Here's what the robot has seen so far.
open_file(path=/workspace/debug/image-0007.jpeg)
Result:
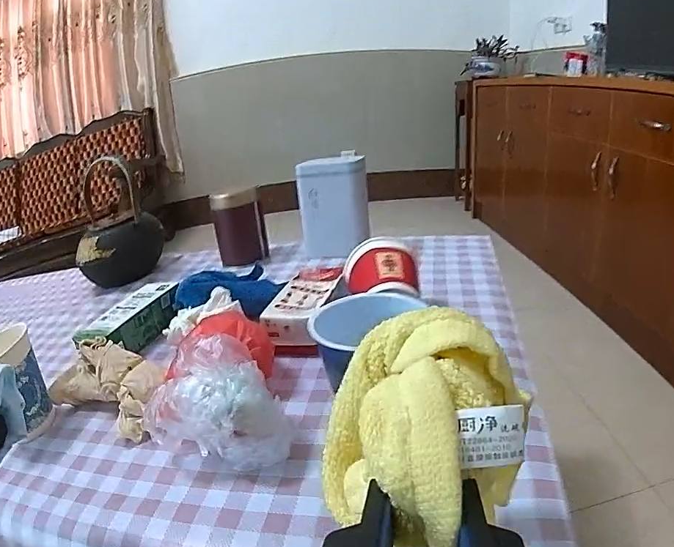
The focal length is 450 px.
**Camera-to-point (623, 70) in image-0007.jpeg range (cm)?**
128.7 cm.

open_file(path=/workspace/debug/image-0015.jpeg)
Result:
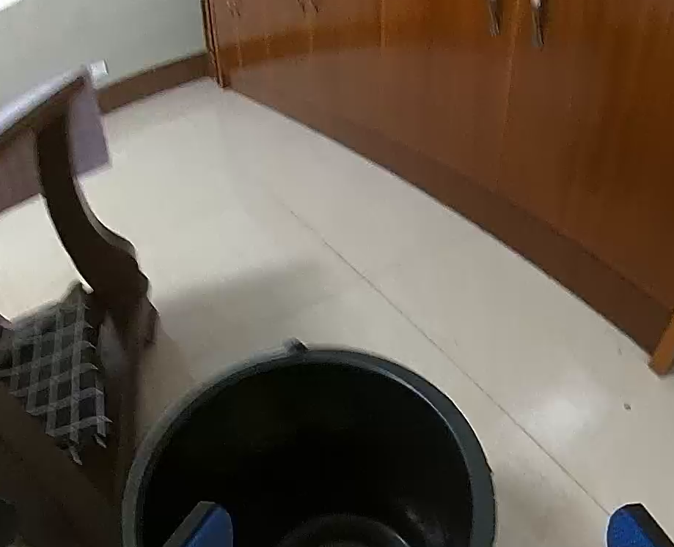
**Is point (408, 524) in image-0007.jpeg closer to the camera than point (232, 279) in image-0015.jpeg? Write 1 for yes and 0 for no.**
1

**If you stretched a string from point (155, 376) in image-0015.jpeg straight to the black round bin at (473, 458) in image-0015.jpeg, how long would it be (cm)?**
55.5 cm.

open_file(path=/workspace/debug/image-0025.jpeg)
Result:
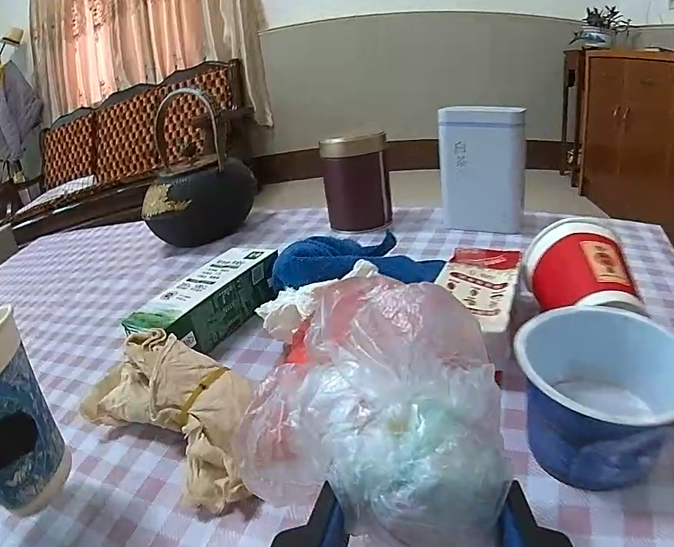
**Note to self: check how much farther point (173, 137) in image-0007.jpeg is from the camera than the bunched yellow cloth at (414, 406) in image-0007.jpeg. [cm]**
248.0 cm.

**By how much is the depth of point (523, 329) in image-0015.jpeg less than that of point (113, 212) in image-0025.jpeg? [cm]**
147.8 cm.

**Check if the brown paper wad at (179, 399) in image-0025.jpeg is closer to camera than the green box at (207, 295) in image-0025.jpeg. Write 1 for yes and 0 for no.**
1

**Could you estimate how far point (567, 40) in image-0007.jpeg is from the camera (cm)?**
183.3 cm.

